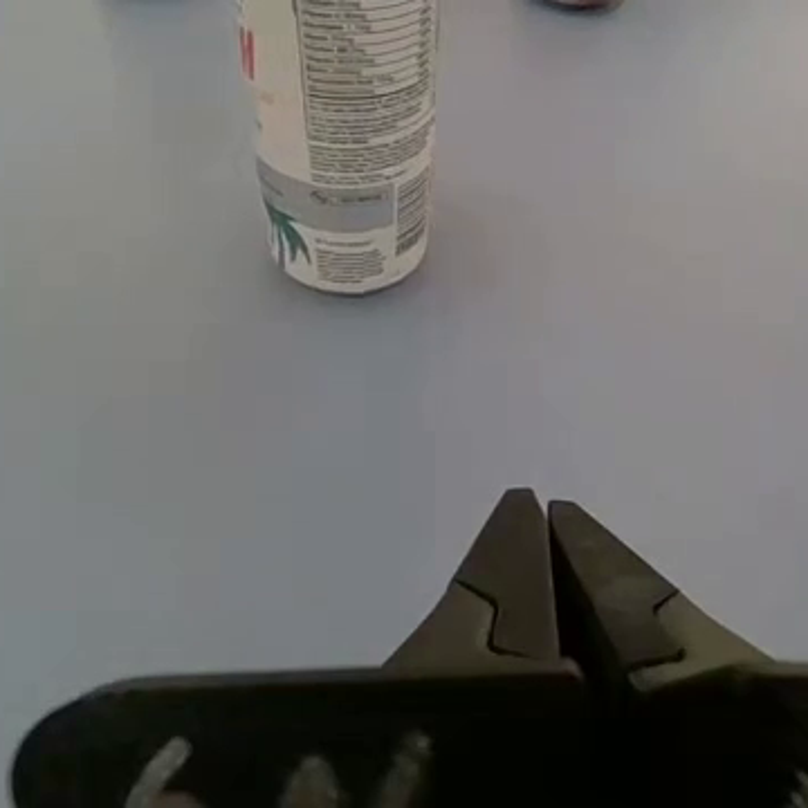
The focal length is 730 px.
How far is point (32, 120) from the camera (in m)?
0.298
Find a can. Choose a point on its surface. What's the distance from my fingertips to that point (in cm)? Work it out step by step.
Where the fingertips would meet: pixel (552, 532), depth ≈ 10.9 cm
Can: pixel (340, 54), depth ≈ 18.7 cm
Forward = object depth - fingertip depth = 18.7 - 10.9 = 7.8 cm
Right of the fingertips ≈ -4.7 cm
Down from the fingertips ≈ -11.0 cm
Distance = √(forward² + right² + down²) = √(7.8² + (-4.7)² + (-11.0)²) = 14.3 cm
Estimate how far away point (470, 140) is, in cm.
32.0
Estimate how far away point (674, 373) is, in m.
0.250
